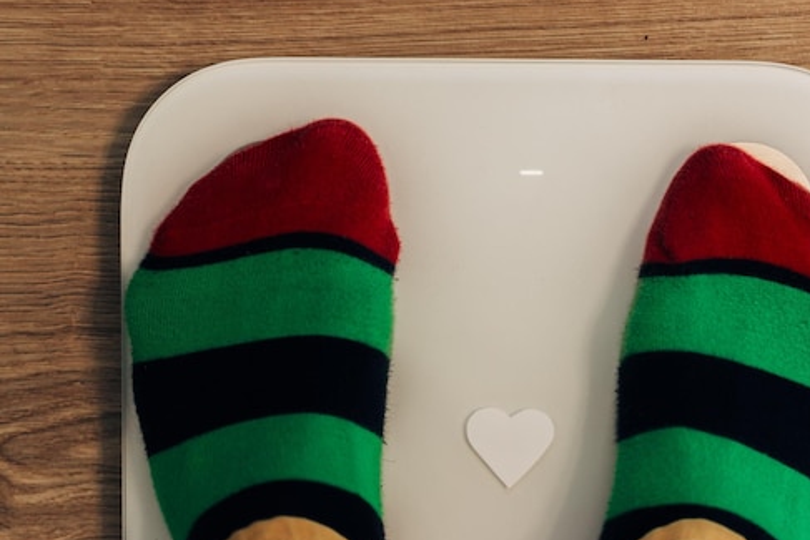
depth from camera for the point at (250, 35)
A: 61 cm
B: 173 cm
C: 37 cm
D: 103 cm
A: 61 cm
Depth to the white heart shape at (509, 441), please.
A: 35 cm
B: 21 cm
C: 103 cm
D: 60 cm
D: 60 cm
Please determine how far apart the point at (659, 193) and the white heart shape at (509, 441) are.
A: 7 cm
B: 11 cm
B: 11 cm
